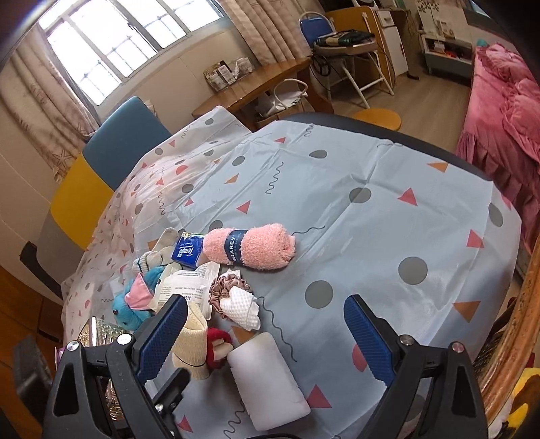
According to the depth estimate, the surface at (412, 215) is 191 mm from the camera.
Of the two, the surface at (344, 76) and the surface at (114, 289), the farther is the surface at (344, 76).
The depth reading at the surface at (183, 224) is 403 mm.
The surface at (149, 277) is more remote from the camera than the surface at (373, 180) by 68 mm.
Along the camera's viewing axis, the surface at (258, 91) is 662 mm out.
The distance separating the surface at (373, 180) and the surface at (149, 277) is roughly 376 mm.
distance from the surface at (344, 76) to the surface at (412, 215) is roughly 1547 mm
